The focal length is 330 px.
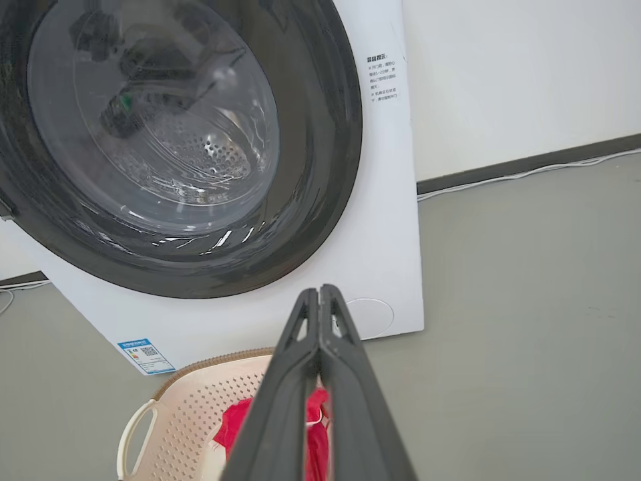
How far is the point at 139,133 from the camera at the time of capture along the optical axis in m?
0.423

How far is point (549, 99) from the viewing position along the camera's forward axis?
2.553ft

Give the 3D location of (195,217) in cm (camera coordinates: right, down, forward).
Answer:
(-18.8, -3.4, 48.6)

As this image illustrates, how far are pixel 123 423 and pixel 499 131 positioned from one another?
42.63 inches

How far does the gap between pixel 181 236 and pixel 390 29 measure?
38.2cm

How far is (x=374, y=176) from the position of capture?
42.4cm

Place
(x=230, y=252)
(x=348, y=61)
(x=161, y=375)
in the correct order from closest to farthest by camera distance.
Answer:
(x=348, y=61) → (x=230, y=252) → (x=161, y=375)

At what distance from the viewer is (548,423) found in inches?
17.98

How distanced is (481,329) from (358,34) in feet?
1.713

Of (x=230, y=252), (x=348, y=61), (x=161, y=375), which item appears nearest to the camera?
(x=348, y=61)

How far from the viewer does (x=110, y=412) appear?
2.209 ft

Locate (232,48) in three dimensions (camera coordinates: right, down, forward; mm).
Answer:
(-95, -208, 348)

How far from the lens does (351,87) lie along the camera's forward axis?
0.339m

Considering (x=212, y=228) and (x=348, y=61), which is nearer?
(x=348, y=61)

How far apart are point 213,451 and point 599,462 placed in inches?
22.35

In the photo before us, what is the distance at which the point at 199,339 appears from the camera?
620mm

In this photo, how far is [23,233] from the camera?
0.463 metres

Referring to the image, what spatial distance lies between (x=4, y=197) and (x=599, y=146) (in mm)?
1248

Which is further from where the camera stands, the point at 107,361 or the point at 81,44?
the point at 107,361

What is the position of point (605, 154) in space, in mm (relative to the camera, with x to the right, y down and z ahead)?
(765, -231, 869)

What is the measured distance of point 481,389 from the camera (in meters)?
0.517

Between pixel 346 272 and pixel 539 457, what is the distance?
0.360m

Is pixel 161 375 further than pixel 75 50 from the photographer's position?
Yes
